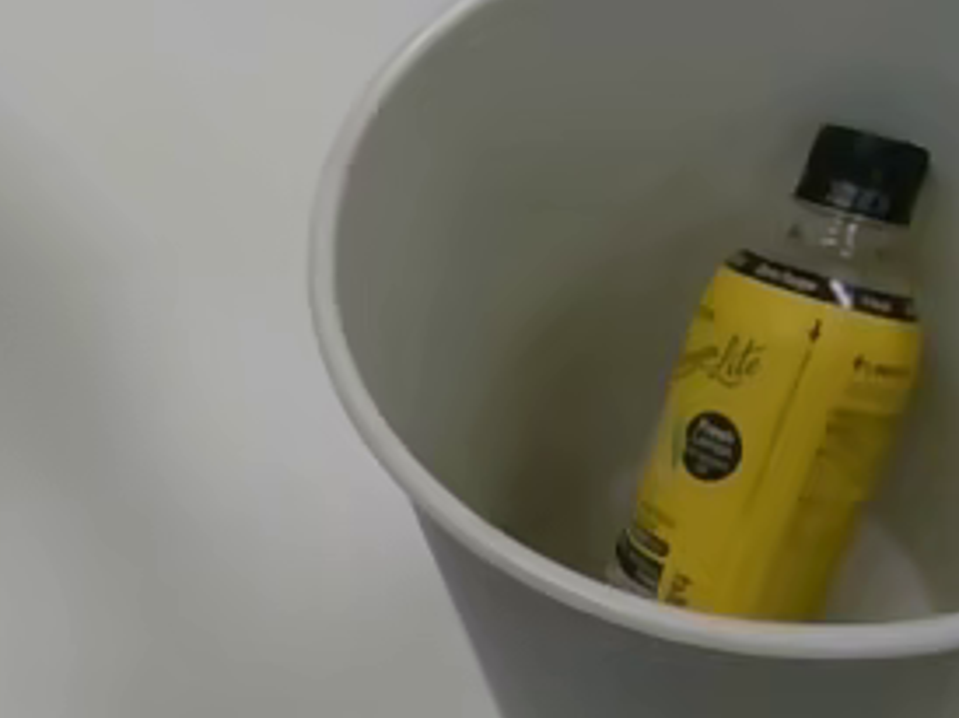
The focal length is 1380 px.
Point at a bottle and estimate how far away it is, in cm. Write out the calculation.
Pixel: (796, 380)
Edge pixels: (688, 339), (900, 410)
Span in pixels = sqrt((900 - 688)^2 + (410 - 339)^2) = 224 px
Actual span: about 5.9 cm
Depth = focal length * actual span / span in pixels = 1380 * 5.9 / 224 = 36.3 cm
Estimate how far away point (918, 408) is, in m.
0.442
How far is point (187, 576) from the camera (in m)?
0.545
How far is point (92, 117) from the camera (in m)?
0.688
